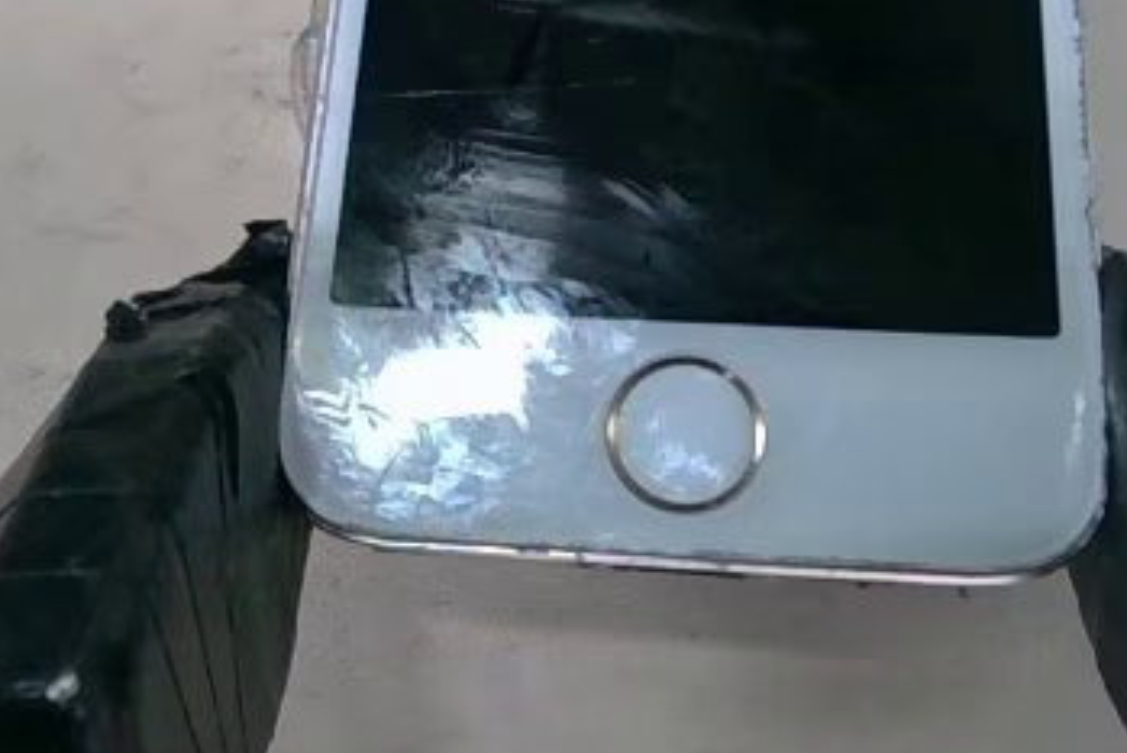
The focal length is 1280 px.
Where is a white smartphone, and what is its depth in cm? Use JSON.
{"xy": [695, 234], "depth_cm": 8.7}
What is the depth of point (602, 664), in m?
0.101
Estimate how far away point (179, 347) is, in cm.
7.9
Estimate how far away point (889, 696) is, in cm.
9.9
